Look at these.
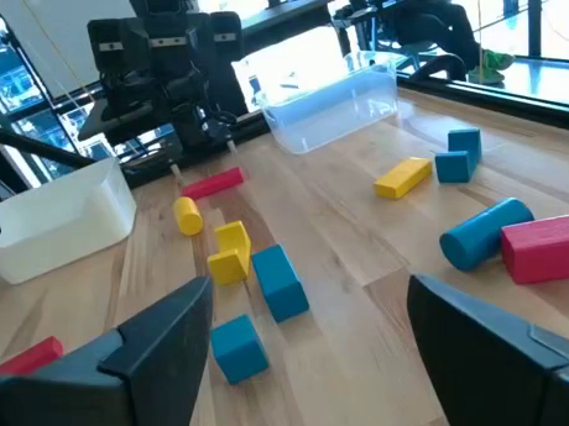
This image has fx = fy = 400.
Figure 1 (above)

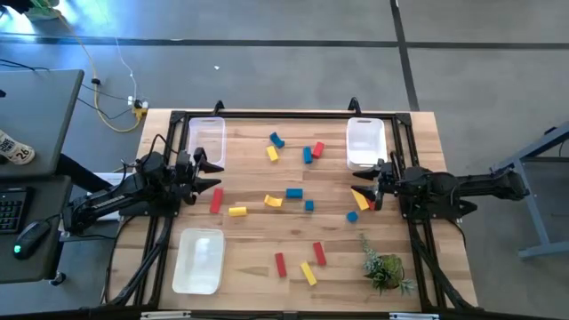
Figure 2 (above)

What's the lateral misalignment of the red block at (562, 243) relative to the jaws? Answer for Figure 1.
7 in right
